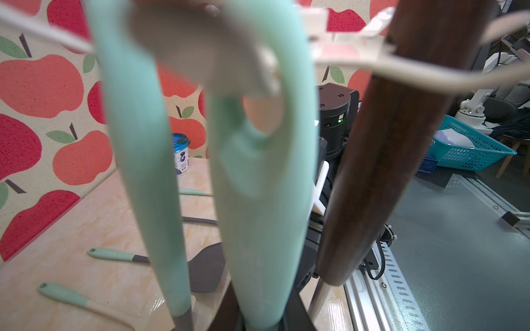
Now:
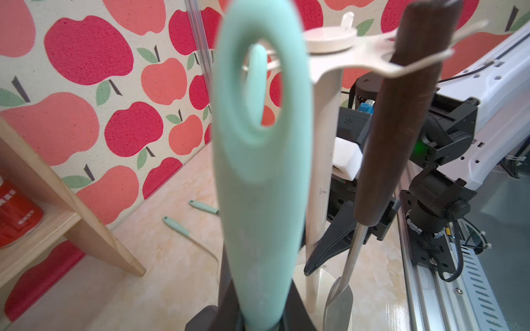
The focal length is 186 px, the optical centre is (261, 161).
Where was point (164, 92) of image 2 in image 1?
[43, 100]
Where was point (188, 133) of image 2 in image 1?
[88, 154]
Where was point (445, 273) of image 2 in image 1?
[372, 271]
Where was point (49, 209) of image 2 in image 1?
out of view
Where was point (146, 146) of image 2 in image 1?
[7, 179]
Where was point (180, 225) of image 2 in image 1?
[72, 291]
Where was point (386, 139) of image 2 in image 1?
[368, 190]
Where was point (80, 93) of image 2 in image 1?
out of view
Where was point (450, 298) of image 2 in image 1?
[379, 294]
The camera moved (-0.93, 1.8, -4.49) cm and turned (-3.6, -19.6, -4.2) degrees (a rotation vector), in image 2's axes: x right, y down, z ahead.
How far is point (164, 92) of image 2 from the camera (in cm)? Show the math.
Same point in image 1: (43, 100)
Lens distortion: small
Without the rotation = (43, 100) rotated by (3.6, 19.6, 4.2) degrees = (155, 94)
Parallax in x = 155 − 164 = -9 px, too small to triangulate
Depth by eye ≈ 64.7 cm
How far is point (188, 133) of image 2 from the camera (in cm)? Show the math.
Same point in image 1: (88, 154)
Lens distortion: small
Without the rotation = (88, 154) rotated by (3.6, 19.6, 4.2) degrees = (181, 137)
Parallax in x = 181 − 188 = -7 px, too small to triangulate
Depth by eye ≈ 76.8 cm
